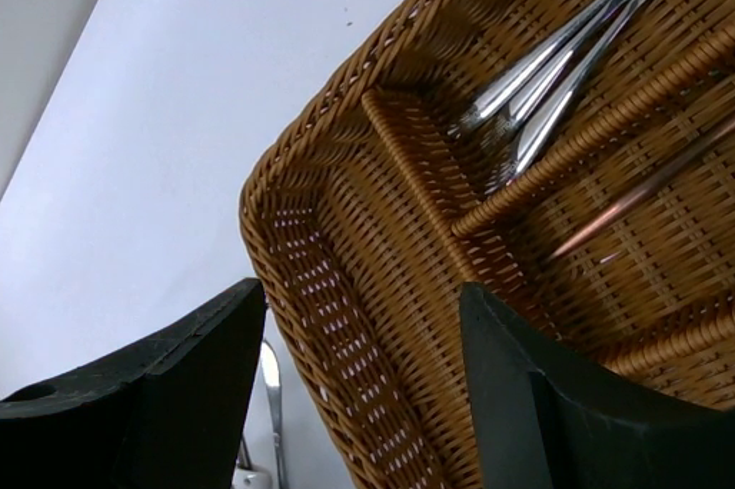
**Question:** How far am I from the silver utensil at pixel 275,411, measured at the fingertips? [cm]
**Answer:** 33 centimetres

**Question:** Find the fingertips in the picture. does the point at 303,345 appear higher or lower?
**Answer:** lower

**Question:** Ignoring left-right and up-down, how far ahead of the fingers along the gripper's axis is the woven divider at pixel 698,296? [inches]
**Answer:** 2 inches

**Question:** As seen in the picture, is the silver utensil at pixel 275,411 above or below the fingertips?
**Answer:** below

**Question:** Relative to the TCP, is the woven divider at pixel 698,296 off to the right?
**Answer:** yes

